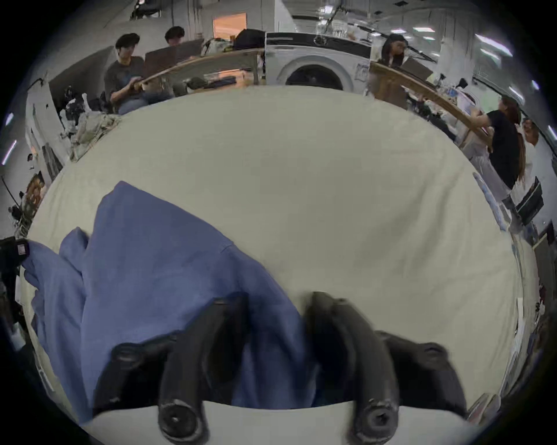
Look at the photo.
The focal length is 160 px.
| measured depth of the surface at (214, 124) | 25.1 cm |
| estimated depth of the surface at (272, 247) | 12.4 cm |
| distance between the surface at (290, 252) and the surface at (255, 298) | 4.4 cm |
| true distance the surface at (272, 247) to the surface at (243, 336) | 6.6 cm |
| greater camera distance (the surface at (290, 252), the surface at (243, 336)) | the surface at (290, 252) |
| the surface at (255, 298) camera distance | 9.5 cm |
